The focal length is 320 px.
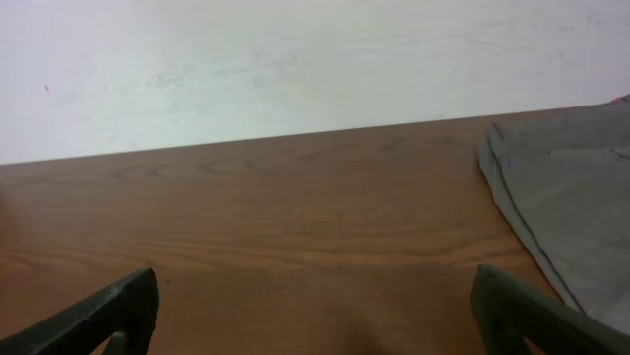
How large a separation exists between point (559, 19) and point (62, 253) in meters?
0.776

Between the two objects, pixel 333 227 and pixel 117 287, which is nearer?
pixel 117 287

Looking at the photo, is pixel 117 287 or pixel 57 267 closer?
pixel 117 287

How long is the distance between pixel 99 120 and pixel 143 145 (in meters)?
0.101

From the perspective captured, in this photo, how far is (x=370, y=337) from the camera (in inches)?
10.07

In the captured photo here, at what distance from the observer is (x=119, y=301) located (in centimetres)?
8.1

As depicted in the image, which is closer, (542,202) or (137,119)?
(542,202)

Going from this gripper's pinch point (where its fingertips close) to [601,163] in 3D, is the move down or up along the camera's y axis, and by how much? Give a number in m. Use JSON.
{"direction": "up", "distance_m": 0.049}

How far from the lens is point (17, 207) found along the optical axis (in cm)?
57.4

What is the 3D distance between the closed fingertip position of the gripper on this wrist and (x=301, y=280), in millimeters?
234

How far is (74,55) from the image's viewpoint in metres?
0.605

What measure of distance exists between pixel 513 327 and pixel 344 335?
0.695 feet

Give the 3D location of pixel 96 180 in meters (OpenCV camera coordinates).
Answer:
(-0.413, 0.009, 0.608)

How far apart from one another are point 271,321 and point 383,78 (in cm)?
42.2

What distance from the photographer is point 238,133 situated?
638mm

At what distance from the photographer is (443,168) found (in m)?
0.444

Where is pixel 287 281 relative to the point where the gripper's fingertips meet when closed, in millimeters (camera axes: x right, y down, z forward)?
(-24, 70, 225)

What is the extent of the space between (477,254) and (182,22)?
1.843 ft

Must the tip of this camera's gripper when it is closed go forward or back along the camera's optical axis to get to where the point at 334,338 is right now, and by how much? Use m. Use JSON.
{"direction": "forward", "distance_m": 0.166}

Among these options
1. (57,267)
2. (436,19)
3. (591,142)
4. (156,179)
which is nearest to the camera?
(591,142)

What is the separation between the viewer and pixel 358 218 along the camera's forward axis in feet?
1.262

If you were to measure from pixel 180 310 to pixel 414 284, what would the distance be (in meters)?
0.227

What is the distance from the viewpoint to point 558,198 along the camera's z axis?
339 millimetres

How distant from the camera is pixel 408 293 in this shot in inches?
11.20

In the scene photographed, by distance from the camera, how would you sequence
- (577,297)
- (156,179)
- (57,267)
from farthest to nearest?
(156,179) → (57,267) → (577,297)

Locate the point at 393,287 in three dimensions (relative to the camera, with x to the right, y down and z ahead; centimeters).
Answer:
(7.4, 10.2, 29.2)

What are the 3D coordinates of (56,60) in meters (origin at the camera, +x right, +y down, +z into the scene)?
(-0.497, -0.224, 0.615)
